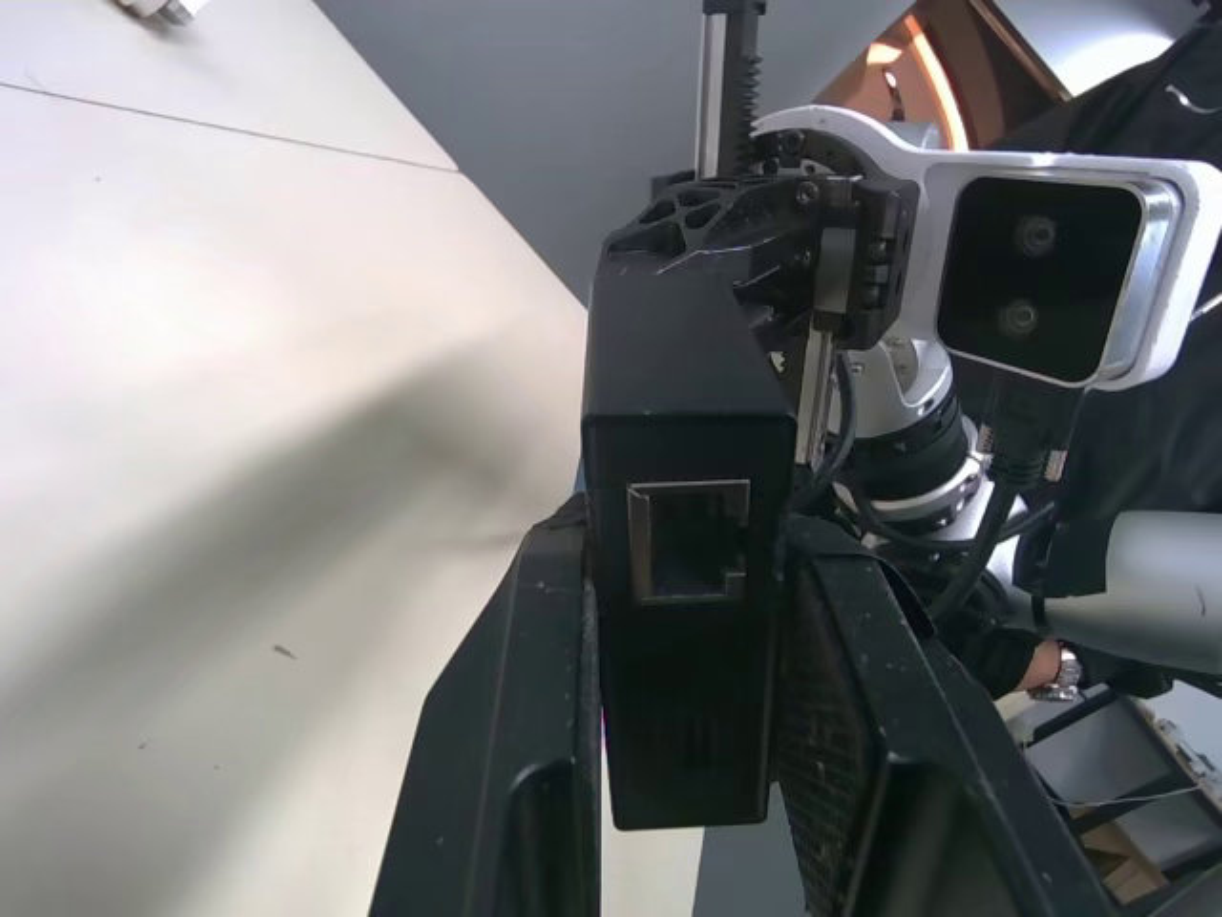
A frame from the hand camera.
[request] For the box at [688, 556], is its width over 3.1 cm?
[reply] no
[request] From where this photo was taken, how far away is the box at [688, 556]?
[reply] Estimated at 7.5 cm.
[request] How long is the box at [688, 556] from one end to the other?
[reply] It's 7.1 cm long.
